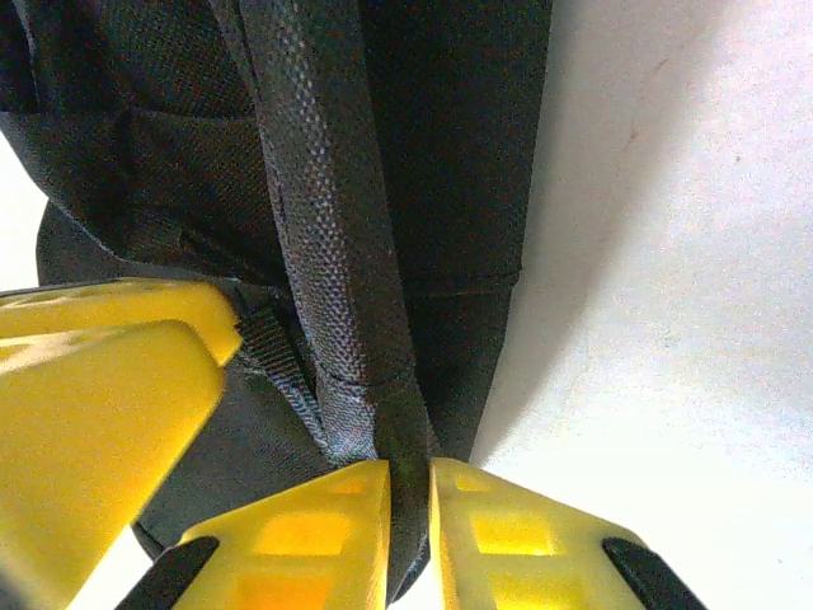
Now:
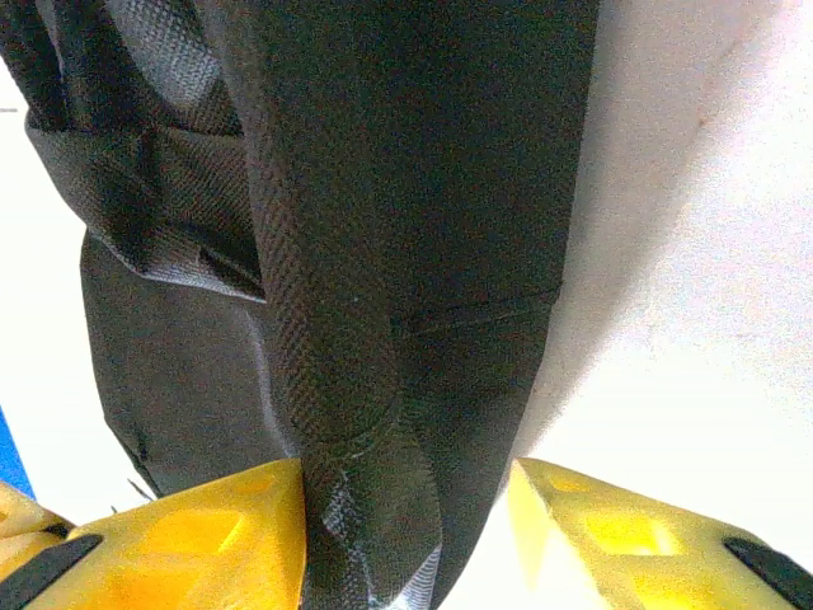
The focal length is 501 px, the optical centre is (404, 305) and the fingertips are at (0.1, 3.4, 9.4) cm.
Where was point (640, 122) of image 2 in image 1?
[583, 131]
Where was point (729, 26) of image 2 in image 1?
[668, 36]
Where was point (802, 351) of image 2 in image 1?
[718, 362]
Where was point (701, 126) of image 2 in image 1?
[637, 137]
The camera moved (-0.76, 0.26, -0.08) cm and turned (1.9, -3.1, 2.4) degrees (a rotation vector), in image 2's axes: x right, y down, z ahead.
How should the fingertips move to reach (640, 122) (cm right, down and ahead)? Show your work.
Match in image 1: (583, 131)
Lens distortion: small
With the camera's turn undone = (583, 131) rotated by (-1.9, 3.1, -2.4) degrees = (605, 138)
Disparity in x = 605 - 640 = -35 px
Pixels from centre = 605 - 404 = 201 px
Depth = (focal length * move right - pixels from centre * move ahead) / disparity = (501 * (-0.76) - 201 * (-0.08)) / (-35) = (-380.76 - (-16.08)) / (-35) = -364.68 / (-35) = 10.4 cm
Right of the camera = (x - centre x) * depth / focal length = (640 - 404) * 10.4 / 501 = 4.9 cm
Down from the camera = (y - centre y) * depth / focal length = (122 - 305) * 10.4 / 501 = -3.8 cm
Offset = (right, down, depth) - fingertips = (4.9, -3.8, 10.4) - (0.1, 3.4, 9.4) = (4.8, -7.2, 1.0) cm
Between the fingers? no
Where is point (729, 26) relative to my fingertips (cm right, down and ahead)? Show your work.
Match in image 1: (668, 36)
Lens distortion: small
With the camera's turn undone = (668, 36) rotated by (-1.9, 3.1, -2.4) degrees = (687, 38)
Disparity in x = 687 - 729 = -42 px
Pixels from centre = 687 - 404 = 283 px
Depth = (focal length * move right - pixels from centre * move ahead) / disparity = (501 * (-0.76) - 283 * (-0.08)) / (-42) = (-380.76 - (-22.64)) / (-42) = -358.12 / (-42) = 8.5 cm
Right of the camera = (x - centre x) * depth / focal length = (729 - 404) * 8.5 / 501 = 5.5 cm
Down from the camera = (y - centre y) * depth / focal length = (26 - 305) * 8.5 / 501 = -4.7 cm
Offset = (right, down, depth) - fingertips = (5.5, -4.7, 8.5) - (0.1, 3.4, 9.4) = (5.4, -8.1, -0.9) cm
Between the fingers? no
